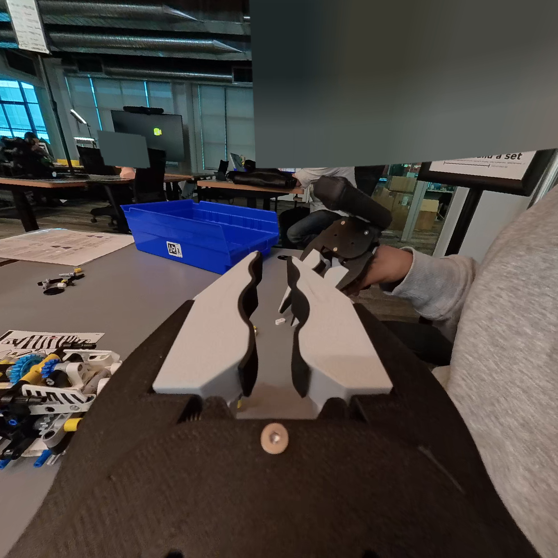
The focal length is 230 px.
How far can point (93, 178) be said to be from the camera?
7.427 ft

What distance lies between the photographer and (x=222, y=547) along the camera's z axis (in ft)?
0.122

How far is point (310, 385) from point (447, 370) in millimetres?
257

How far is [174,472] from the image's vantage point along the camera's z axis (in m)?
0.045

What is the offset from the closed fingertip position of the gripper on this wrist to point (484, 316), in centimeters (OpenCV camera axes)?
(18.4, 4.8, 5.7)

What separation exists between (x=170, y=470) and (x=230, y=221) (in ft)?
2.088

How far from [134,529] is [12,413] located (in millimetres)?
183

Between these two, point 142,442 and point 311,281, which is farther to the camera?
point 311,281

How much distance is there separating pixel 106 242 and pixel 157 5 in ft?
16.305

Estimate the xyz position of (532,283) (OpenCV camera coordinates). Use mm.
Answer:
(200, 3, 185)

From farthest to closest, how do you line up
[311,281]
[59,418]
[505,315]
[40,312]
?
1. [40,312]
2. [505,315]
3. [59,418]
4. [311,281]

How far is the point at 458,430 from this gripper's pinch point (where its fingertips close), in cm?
11.7

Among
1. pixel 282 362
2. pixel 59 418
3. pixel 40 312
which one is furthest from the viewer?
pixel 40 312

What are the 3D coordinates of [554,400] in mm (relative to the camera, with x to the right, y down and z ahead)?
(173, 76, 147)

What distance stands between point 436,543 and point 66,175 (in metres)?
3.013

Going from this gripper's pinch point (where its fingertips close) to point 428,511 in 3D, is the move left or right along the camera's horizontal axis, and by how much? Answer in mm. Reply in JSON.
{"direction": "right", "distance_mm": 26}

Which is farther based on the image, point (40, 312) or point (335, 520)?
point (40, 312)

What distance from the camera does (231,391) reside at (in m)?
0.069

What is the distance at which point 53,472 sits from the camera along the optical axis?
0.520ft

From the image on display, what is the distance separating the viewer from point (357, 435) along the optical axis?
0.167ft

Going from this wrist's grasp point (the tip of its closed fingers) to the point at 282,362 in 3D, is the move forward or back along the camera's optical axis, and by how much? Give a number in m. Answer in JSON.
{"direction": "forward", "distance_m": 0.111}

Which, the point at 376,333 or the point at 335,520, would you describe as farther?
the point at 376,333

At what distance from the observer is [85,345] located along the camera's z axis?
0.188 meters

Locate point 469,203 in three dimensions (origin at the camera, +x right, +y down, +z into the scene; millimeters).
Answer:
(422, -167, 519)

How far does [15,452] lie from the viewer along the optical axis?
153 millimetres

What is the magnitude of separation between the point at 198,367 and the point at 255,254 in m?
0.072

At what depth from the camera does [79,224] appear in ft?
10.873
